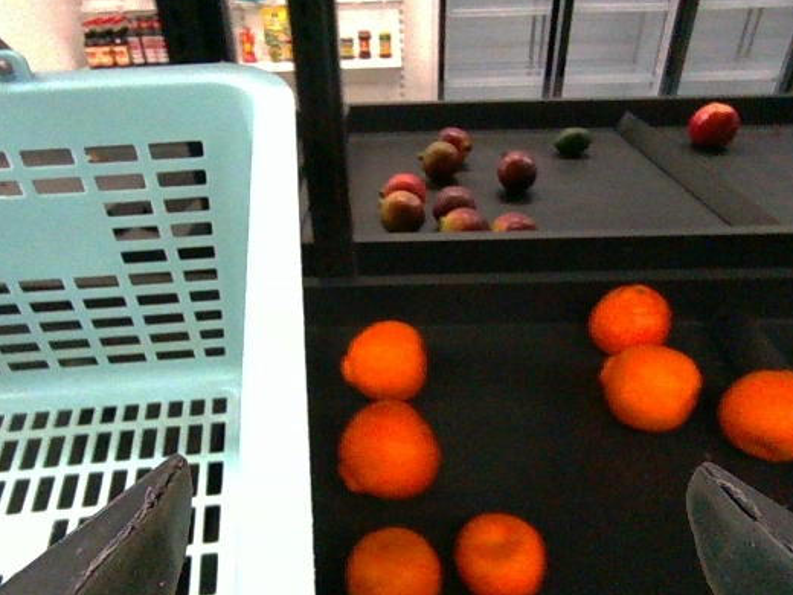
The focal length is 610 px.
Query: remaining fingertip advance to the basket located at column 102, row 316? Tell me briefly.
Result: Approximately 9.5 in.
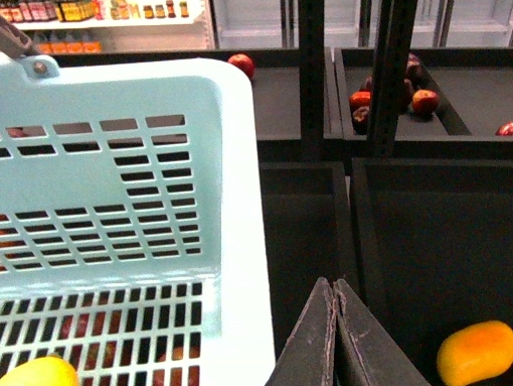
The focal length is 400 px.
Query: remaining fingertip advance to the basket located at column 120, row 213? Tell me briefly.
Result: Approximately 7.8 in.
